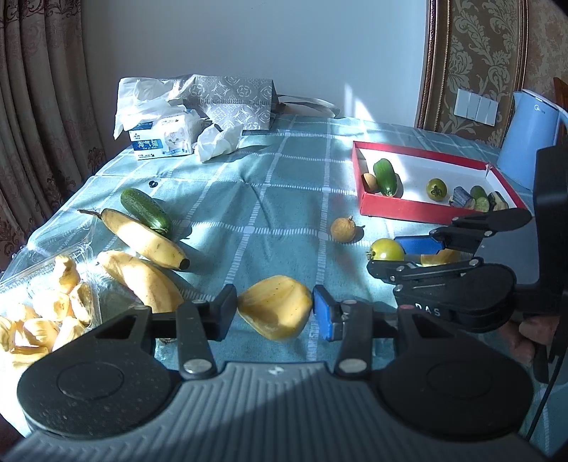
Question: how far point (354, 69) from point (188, 280)
(A) 76.9 centimetres
(B) 150.7 centimetres
Answer: (A)

Question: From this vantage point, how far off is point (66, 301)?
(A) 18.0 centimetres
(B) 41.6 centimetres
(C) 27.4 centimetres
(D) 63.3 centimetres
Answer: (A)

Question: Along the viewing direction, how far away is point (136, 349)?
(A) 9.2 centimetres
(B) 6.2 centimetres
Answer: (B)

Question: When you look at this picture and think about how far things are from the camera, which would you say is nearer, point (106, 88) or point (354, 69)?
(A) point (354, 69)
(B) point (106, 88)
Answer: (A)

Question: Determine whether point (487, 321) is located at a distance greater than 5.8 centimetres from the camera.
(A) Yes
(B) No
Answer: (A)

